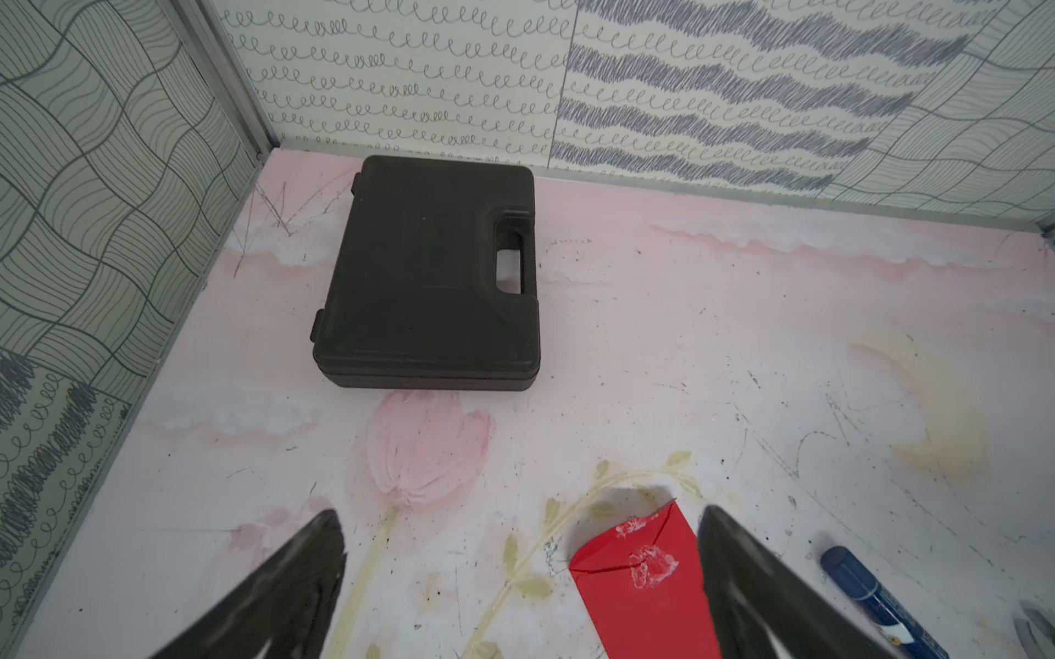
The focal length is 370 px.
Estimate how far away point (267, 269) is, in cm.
39.3
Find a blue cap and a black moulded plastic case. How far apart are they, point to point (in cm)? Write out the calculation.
Blue cap: at (840, 564), depth ~ 30.0 cm
Black moulded plastic case: at (419, 323), depth ~ 31.0 cm
Gap in the image plane ~ 39.0 cm
Depth gap = 31.0 - 30.0 = 1.0 cm
Total distance = sqrt(gap in the image plane**2 + depth gap**2) = sqrt(39.0**2 + 1.0**2) = 39.0 cm
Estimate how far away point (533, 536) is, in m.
0.304
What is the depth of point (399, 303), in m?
0.316
